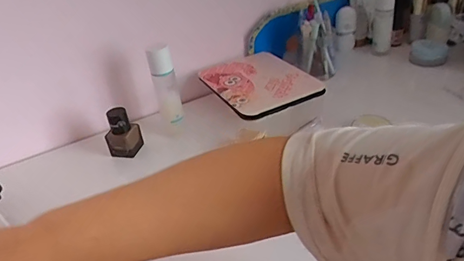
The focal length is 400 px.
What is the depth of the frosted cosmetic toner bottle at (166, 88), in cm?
69.8
